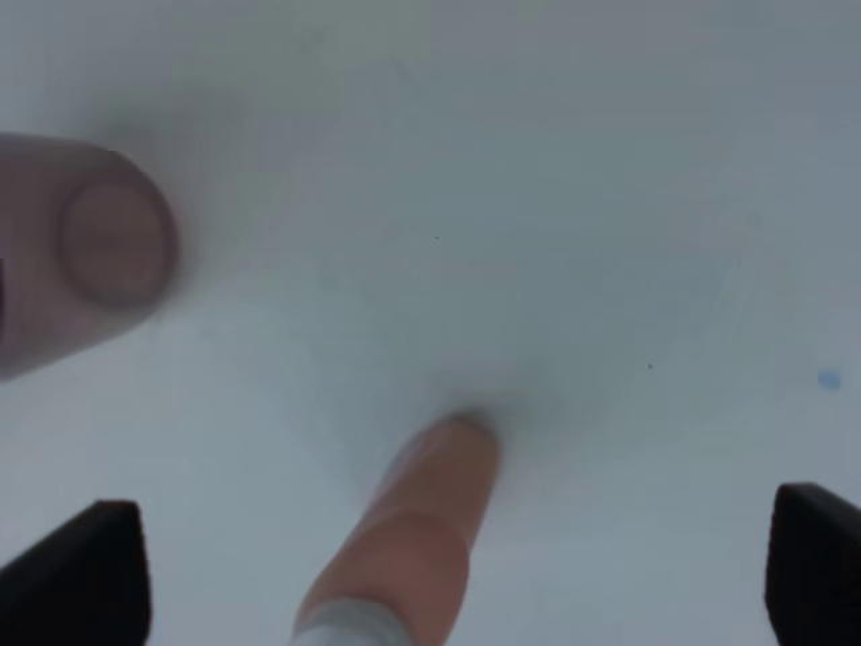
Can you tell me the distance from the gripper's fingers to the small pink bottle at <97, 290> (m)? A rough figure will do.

0.16 meters

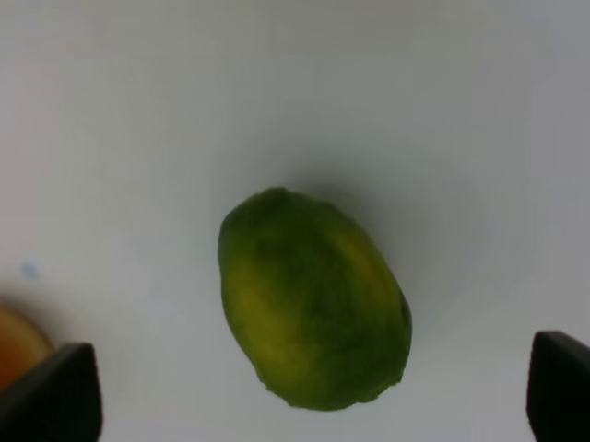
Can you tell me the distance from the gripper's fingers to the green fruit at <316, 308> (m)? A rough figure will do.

0.07 meters

